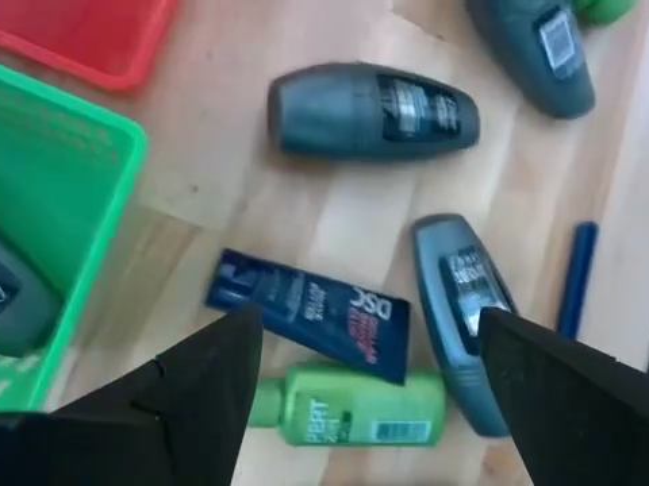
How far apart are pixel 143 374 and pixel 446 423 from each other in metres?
0.211

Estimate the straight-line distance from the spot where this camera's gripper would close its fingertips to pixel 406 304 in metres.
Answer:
0.124

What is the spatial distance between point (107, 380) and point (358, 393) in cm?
11.7

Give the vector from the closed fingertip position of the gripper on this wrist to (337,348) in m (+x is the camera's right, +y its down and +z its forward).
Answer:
(-0.006, 0.029, 0.095)

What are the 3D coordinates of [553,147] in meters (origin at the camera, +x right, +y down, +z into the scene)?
(0.135, -0.056, 0.255)

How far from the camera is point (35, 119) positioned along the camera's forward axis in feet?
0.615

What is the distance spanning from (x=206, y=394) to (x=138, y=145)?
0.109 metres

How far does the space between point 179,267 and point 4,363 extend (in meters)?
0.077

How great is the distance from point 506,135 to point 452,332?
0.120 m

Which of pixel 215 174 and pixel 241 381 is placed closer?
pixel 241 381

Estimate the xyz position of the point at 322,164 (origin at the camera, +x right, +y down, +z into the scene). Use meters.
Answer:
(-0.001, -0.040, 0.224)

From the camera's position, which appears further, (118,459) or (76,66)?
(76,66)

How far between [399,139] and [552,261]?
129 millimetres

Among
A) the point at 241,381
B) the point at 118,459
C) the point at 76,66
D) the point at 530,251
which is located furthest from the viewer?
the point at 530,251

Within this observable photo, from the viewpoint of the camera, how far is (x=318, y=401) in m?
0.201

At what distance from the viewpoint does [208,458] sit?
73mm

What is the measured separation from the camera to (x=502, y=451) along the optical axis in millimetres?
247

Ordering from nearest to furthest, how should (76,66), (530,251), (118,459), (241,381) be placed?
(118,459) → (241,381) → (76,66) → (530,251)

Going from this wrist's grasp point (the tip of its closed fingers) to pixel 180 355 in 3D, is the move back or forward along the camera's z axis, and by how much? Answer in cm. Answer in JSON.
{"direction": "back", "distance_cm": 3.3}

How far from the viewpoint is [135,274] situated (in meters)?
0.205

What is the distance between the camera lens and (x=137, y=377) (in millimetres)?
68

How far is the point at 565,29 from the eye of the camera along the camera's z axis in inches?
8.61

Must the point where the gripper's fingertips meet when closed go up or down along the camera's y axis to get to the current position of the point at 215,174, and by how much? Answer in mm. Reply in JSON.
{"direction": "up", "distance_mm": 53}

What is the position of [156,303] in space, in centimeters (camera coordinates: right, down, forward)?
(-7.9, 2.8, 20.7)

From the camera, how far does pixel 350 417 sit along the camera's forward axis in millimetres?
203

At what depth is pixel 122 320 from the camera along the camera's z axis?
0.667 feet
